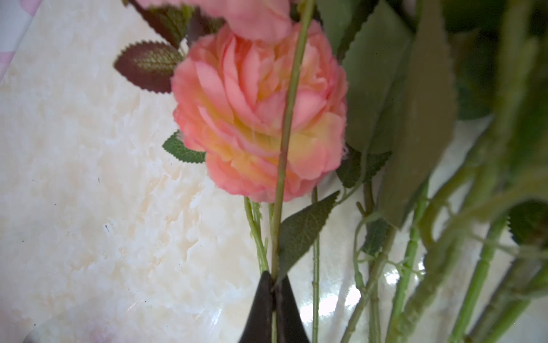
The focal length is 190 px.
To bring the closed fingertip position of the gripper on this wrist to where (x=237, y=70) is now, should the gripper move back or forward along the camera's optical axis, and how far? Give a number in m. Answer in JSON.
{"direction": "back", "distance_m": 0.036}

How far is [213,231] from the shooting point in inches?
6.40

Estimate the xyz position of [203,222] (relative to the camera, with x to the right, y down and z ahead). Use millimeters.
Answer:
(-59, 40, 165)

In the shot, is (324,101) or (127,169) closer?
(324,101)

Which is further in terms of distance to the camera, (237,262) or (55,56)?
(55,56)

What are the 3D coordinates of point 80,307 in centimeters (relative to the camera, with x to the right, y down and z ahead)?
(-23.8, 15.6, 23.7)

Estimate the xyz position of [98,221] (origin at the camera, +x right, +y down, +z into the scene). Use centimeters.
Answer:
(-18.7, 4.9, 20.6)

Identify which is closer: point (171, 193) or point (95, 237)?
point (171, 193)

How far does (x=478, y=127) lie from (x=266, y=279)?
0.430ft

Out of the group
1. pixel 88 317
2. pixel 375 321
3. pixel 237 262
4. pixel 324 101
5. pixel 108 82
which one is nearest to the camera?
pixel 324 101

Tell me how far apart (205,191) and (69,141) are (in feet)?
0.57

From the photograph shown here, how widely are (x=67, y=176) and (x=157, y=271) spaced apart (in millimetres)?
146

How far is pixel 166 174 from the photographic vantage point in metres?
0.17

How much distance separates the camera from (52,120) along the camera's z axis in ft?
0.69

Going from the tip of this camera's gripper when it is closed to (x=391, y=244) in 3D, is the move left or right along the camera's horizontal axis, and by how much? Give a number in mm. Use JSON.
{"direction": "right", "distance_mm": 75}

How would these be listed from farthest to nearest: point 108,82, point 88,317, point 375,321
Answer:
point 88,317
point 108,82
point 375,321

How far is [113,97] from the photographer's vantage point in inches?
7.05

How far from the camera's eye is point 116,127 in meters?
0.18

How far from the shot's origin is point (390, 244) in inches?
4.72

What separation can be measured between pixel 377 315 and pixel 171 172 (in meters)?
0.19

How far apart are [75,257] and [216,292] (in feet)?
0.63

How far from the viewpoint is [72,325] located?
0.25 m

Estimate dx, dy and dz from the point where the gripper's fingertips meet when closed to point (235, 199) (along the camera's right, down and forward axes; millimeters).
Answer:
(-28, -30, 58)

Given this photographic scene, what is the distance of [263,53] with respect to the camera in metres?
0.06

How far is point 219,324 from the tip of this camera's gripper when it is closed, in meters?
0.12

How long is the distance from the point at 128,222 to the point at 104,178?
0.05 meters

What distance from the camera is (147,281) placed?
0.637ft
